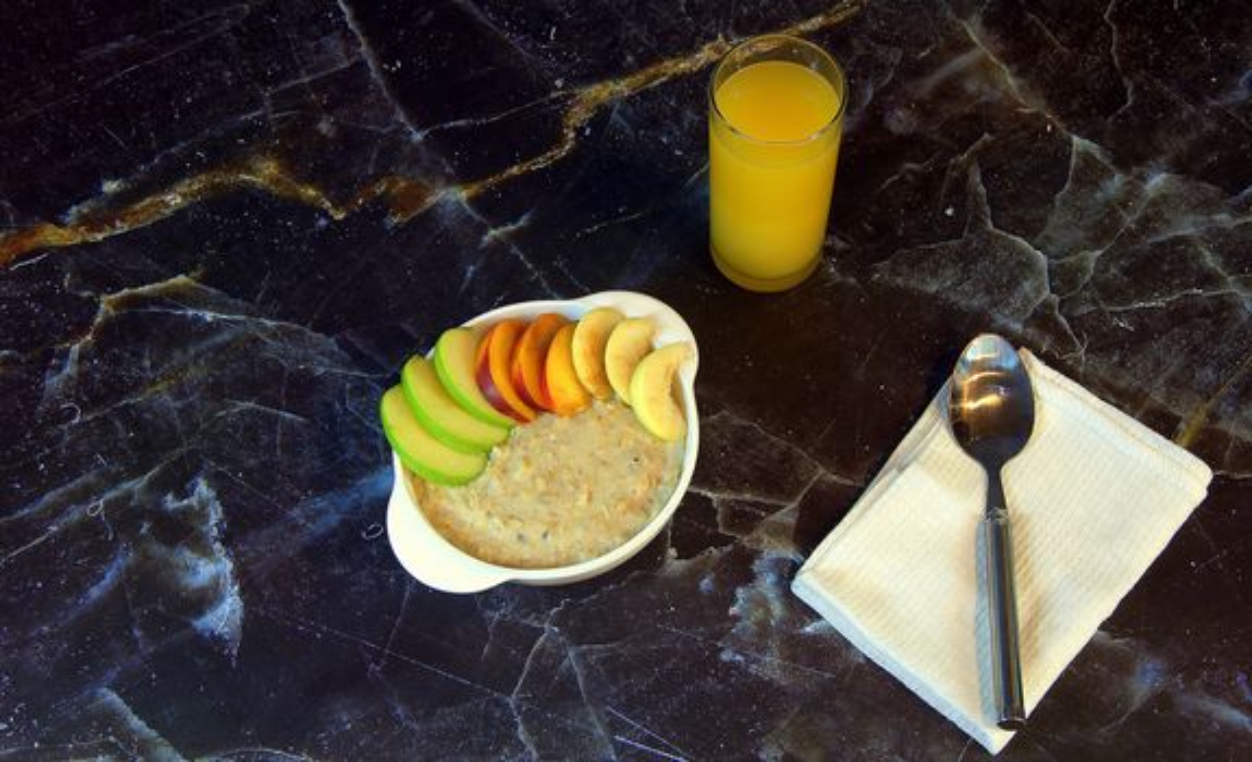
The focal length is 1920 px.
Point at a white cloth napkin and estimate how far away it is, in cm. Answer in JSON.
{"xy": [1059, 547], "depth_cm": 94.3}
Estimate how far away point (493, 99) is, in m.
1.10
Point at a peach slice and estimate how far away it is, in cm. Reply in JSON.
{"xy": [501, 371], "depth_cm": 96.2}
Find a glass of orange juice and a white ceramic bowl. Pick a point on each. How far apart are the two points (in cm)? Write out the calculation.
Glass of orange juice: at (771, 160), depth: about 93.0 cm
White ceramic bowl: at (491, 575), depth: about 93.4 cm
Offset across the image: about 24.3 cm
Depth offset = 93.4 - 93.0 = 0.4 cm
Total distance = sqrt(offset across the image^2 + depth offset^2) = sqrt(24.3^2 + 0.4^2) = 24.3 cm
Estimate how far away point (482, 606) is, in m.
0.98
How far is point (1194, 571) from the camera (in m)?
0.96
